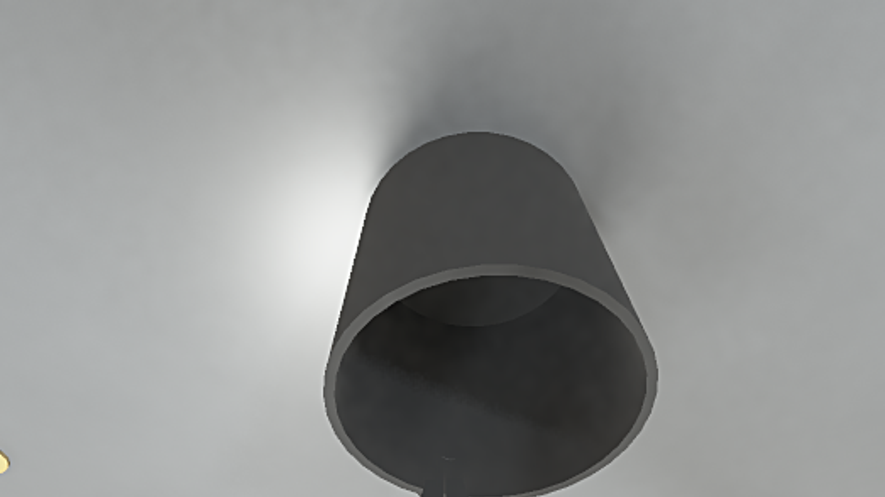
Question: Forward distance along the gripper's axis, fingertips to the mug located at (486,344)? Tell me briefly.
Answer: 0.102 m or so.

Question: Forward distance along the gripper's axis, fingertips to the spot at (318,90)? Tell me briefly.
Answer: About 0.117 m.

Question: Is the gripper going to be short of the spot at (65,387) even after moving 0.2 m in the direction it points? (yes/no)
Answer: no

